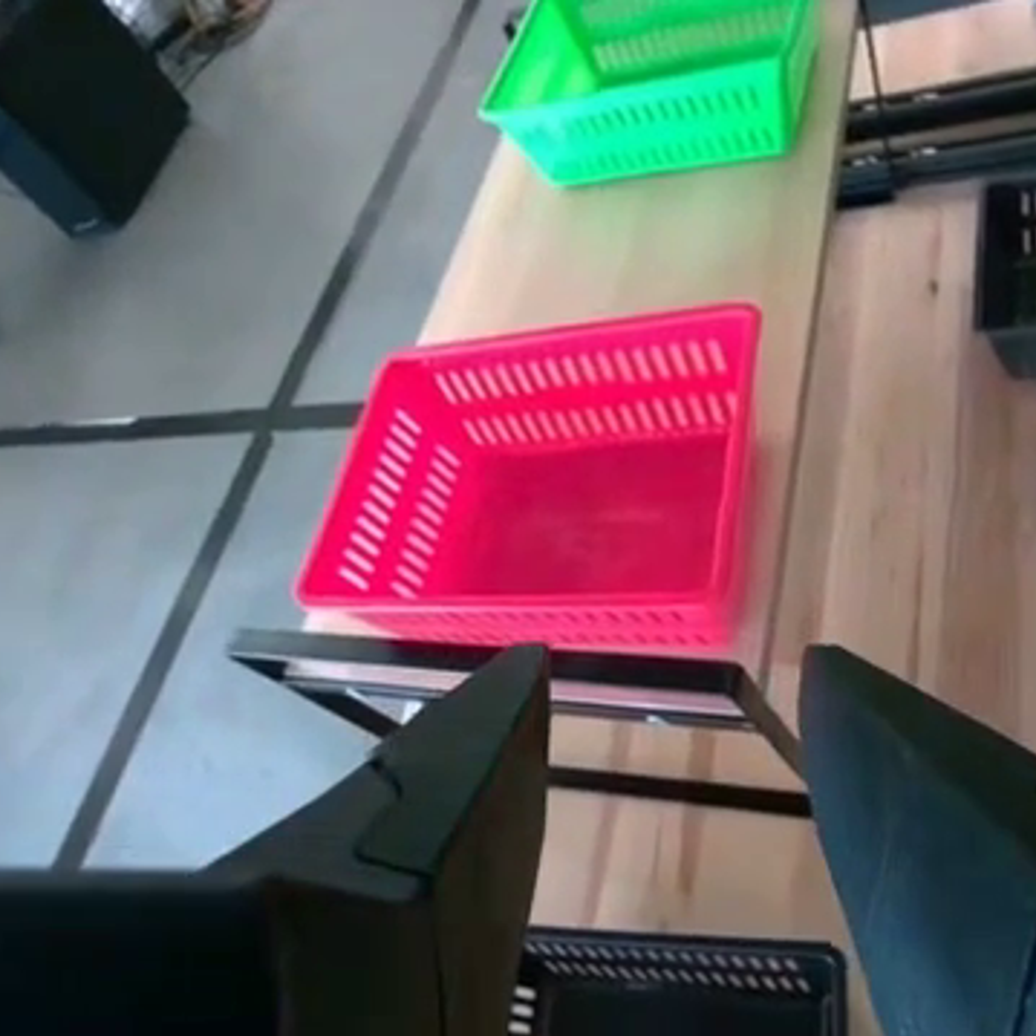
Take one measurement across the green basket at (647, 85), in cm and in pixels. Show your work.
Physical span ≈ 15.3 cm
Edge pixels: (489, 93), (803, 93)
Span in pixels = 803 - 489 = 314 px
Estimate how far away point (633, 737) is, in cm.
47.7
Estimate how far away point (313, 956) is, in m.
0.038
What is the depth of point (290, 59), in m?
3.259
